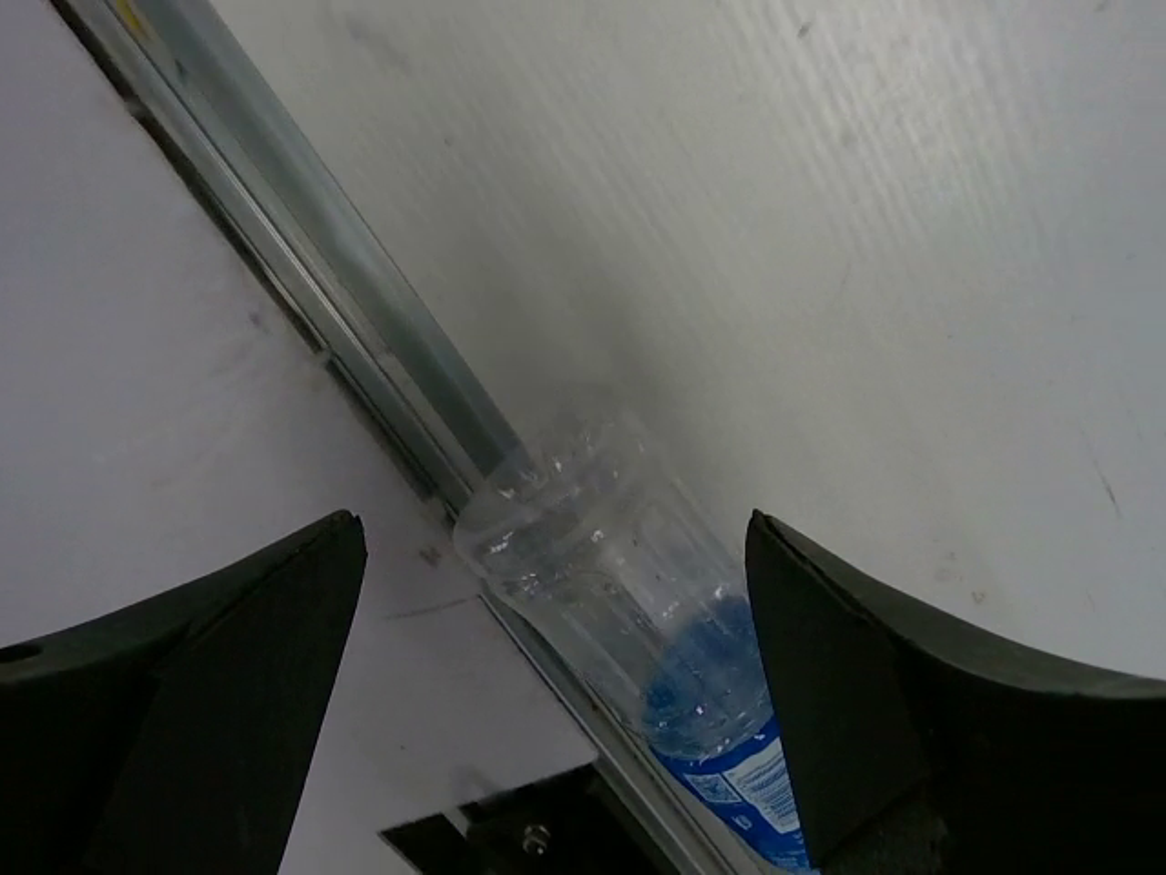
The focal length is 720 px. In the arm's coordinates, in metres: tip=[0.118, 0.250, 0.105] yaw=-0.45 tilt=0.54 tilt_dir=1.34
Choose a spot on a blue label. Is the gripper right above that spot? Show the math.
Blue label: pixel (742, 784)
Where the gripper would land: (601, 402)
Offset right in the image ≈ 0.049 m
Offset up in the image ≈ -0.095 m
Image right, in the arm's axes = (cos(yaw), sin(yaw)) = (cos(-0.45), sin(-0.45)) = (0.900, -0.435)
Image up, in the arm's axes = (-sin(yaw), cos(yaw)) = (0.435, 0.900)
Move = offset right · image right + offset up · image up = 0.049 · (0.900, -0.435) + (-0.095) · (0.435, 0.900) = (0.003, -0.107) m
Target = tip + move = (0.118, 0.250) + (0.003, -0.107) = (0.121, 0.143) m
Distance to move = √(0.003² + (-0.107)²) = 0.107 m
Lined up (within 0.02 m)? 0.107 ≥ 0.02, so no
